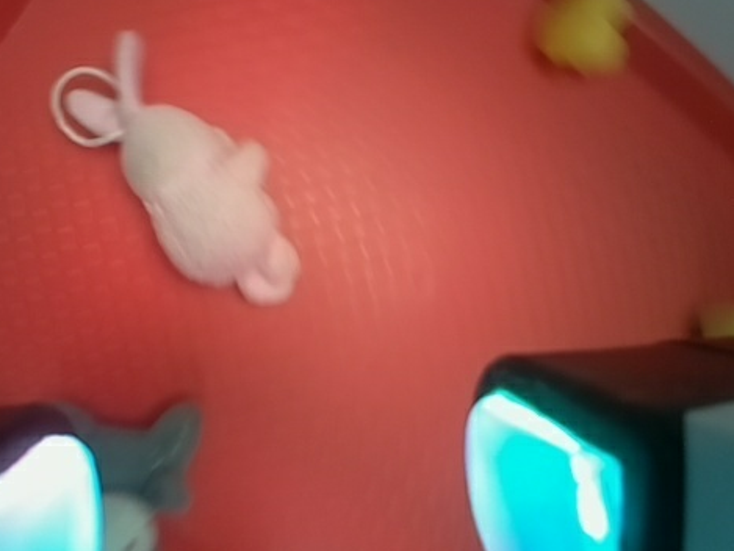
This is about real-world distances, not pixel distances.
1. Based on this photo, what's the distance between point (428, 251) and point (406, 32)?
0.088 m.
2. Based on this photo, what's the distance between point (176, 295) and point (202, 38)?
0.099 m.
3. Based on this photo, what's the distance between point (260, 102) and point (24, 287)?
0.113 m.
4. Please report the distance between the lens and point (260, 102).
0.192 m.
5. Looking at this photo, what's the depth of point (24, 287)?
0.173 m.
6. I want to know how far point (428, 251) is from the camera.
0.212 m.
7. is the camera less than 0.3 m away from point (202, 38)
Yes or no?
Yes.
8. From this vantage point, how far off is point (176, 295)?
0.188 m.
